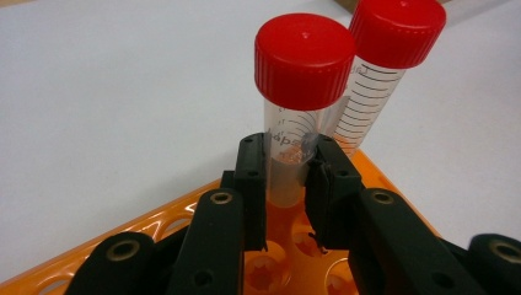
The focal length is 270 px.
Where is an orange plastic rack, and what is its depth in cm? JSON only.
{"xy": [291, 269], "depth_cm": 9.5}
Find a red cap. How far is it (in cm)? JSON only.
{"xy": [305, 43], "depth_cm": 4.4}
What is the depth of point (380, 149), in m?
0.184
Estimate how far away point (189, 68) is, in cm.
22.2
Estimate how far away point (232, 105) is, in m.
0.201
